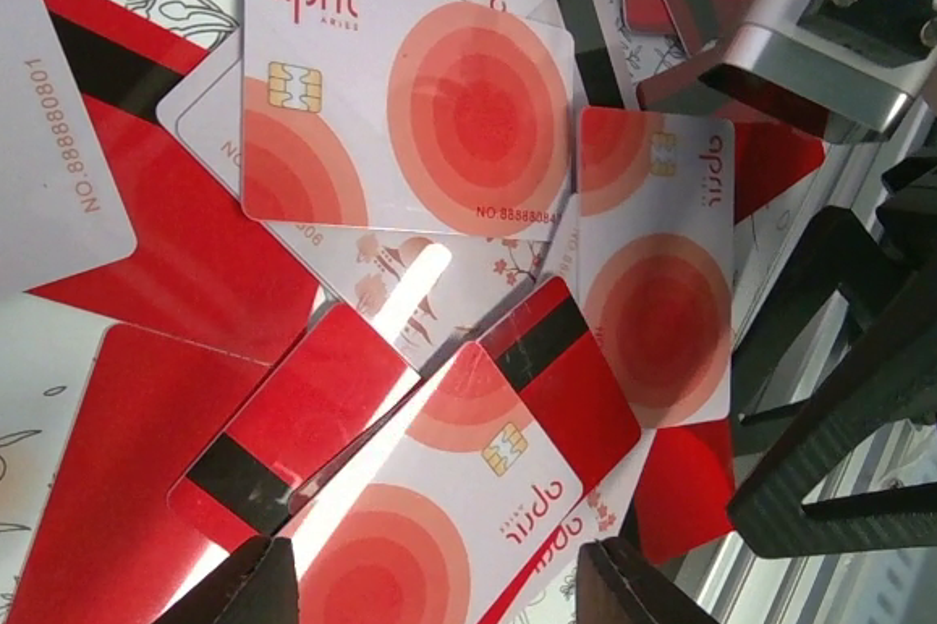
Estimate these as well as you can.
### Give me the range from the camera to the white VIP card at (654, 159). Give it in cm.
Roughly 19.4 cm from the viewpoint.

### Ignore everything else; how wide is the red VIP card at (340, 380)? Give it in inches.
It measures about 0.8 in.

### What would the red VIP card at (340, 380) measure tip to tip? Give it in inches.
2.1 in, roughly.

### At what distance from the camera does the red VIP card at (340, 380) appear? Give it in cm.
Looks like 15.0 cm.

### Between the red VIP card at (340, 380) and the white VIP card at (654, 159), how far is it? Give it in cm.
About 10.9 cm apart.

